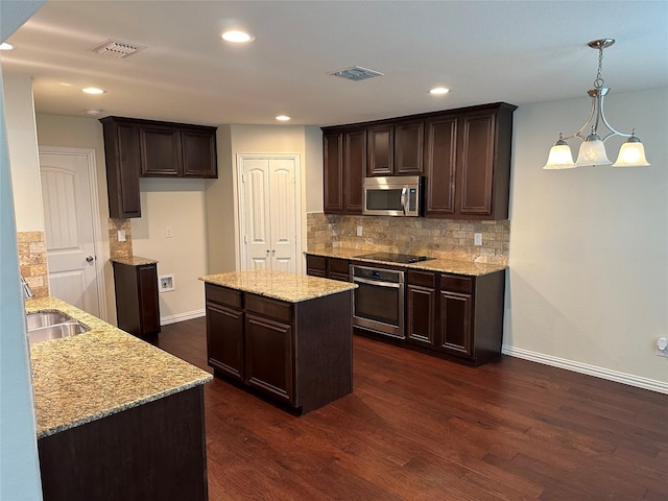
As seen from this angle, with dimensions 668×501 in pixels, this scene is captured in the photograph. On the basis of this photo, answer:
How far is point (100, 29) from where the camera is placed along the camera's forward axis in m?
2.25

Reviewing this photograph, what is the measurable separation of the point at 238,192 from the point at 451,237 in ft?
8.27

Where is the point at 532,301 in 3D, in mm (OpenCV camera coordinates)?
(1884, 480, 4441)

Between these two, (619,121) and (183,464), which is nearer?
(183,464)

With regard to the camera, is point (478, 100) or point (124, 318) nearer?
point (478, 100)

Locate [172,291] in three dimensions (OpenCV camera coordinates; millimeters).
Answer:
(-1993, 509, 5793)

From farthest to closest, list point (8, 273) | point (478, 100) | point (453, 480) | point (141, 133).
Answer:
point (141, 133)
point (478, 100)
point (453, 480)
point (8, 273)

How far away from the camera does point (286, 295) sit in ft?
10.7

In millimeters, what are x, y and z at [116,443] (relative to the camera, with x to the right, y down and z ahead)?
(-811, 718, 1748)

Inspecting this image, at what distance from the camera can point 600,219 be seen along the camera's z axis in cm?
398

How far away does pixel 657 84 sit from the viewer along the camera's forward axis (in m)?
3.48

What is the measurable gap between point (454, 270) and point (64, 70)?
343 cm

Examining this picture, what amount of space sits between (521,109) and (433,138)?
850mm

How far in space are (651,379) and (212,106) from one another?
4.41 m

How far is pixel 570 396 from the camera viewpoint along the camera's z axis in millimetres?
3699

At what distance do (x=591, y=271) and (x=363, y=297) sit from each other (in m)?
2.23

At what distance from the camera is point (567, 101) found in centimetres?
408

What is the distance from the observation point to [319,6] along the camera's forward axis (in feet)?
6.42

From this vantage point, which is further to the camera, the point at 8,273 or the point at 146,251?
the point at 146,251

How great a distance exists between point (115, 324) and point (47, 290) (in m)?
2.13

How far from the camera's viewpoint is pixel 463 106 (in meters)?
4.38

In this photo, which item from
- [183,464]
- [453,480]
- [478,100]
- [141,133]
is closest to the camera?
[183,464]

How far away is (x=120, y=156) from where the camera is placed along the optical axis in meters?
4.99
